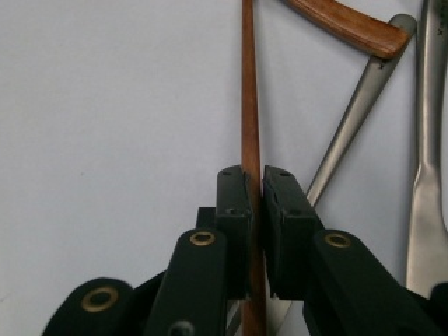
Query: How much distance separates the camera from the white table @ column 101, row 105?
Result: 15.4 cm
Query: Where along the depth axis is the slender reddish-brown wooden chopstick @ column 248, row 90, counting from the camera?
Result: 13.3 cm
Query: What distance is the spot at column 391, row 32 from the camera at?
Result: 13.8 cm
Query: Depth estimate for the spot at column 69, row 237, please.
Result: 13.2 cm
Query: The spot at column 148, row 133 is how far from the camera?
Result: 14.6 cm
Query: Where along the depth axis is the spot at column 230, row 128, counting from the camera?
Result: 14.2 cm
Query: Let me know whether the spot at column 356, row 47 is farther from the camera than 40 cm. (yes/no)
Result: no
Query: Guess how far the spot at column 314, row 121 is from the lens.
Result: 13.9 cm
